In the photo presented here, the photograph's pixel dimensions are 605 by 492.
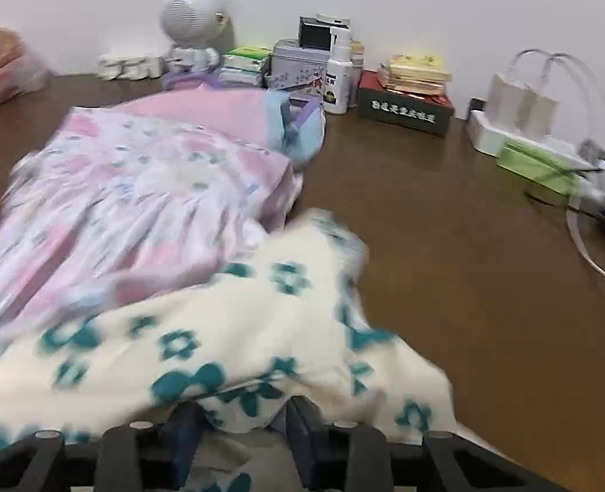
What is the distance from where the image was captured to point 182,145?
10.80 inches

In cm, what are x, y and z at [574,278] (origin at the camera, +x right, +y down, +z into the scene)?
(21.4, 1.7, 29.0)

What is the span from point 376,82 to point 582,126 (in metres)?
0.29

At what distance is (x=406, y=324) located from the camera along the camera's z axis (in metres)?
0.23

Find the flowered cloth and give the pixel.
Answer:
[187, 340]

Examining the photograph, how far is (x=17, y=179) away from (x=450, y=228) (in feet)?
1.01

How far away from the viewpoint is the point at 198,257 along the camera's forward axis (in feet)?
0.64

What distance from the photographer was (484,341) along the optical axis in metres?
0.22

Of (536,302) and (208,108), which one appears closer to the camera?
(536,302)

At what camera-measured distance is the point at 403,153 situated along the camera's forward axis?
0.41m

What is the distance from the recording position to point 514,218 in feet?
1.13

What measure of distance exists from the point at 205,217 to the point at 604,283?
313 millimetres

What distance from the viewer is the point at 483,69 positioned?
47.4 cm

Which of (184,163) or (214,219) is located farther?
(184,163)

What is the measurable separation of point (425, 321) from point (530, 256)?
135mm

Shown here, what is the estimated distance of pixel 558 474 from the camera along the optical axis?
16.0 cm

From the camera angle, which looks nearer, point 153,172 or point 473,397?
point 473,397

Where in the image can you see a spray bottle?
(337, 80)

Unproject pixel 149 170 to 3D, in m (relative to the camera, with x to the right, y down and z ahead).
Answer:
(-0.092, -0.048, 0.249)
